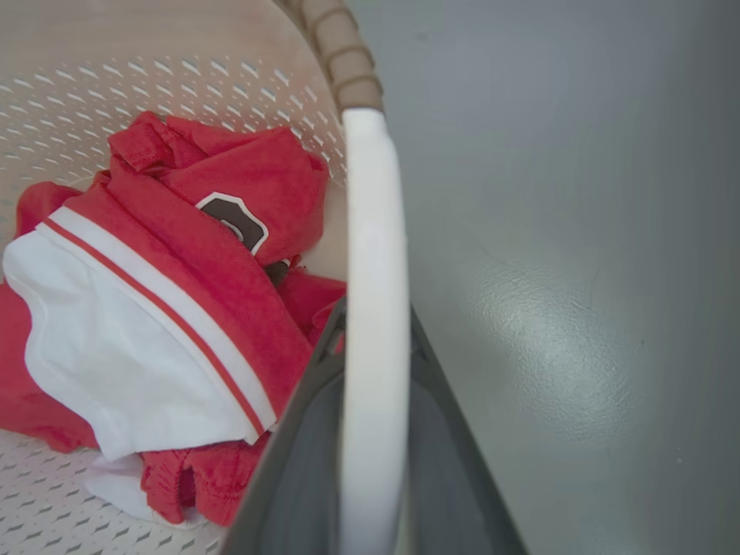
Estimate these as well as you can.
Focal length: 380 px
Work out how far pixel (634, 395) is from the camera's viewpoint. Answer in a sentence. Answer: I'd estimate 205 millimeters.
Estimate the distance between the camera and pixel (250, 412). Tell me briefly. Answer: 160 millimeters.
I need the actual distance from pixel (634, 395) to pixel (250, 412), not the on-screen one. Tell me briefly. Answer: approx 198 millimeters
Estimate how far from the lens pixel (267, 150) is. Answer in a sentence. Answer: I'd say 166 millimeters.
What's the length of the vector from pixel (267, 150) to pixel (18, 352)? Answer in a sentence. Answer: I get 166 millimeters.
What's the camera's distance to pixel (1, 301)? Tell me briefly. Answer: About 190 millimeters.
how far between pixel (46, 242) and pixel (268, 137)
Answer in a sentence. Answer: I get 116 millimeters.
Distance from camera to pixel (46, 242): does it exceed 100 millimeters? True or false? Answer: true
